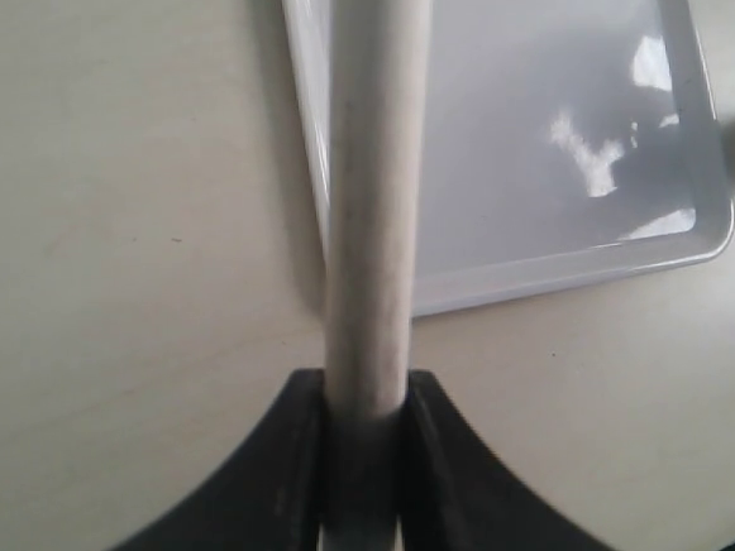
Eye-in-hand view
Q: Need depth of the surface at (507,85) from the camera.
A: approx. 342 mm
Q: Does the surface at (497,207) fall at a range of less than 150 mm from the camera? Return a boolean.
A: false
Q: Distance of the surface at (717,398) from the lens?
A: approx. 377 mm
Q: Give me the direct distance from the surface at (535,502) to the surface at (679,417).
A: approx. 335 mm
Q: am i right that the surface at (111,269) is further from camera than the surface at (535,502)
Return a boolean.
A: true
